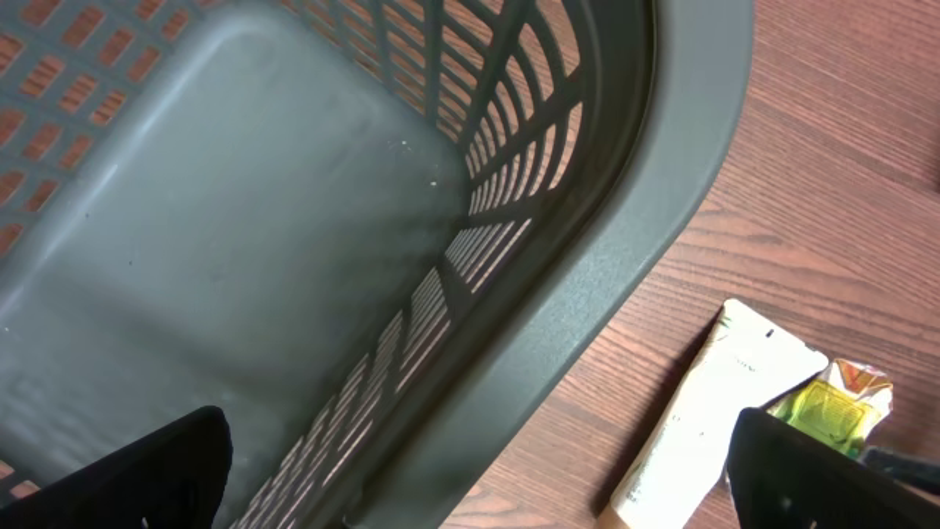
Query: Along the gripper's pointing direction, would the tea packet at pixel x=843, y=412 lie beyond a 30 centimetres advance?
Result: No
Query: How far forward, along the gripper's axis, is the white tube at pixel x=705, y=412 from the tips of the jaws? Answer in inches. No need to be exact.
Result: 8 inches
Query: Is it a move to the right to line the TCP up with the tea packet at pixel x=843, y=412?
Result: Yes
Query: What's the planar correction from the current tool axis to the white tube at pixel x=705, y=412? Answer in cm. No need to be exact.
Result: 18 centimetres right, 19 centimetres down
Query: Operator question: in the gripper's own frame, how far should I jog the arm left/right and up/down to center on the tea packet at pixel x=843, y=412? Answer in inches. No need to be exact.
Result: 11 inches right, 7 inches down
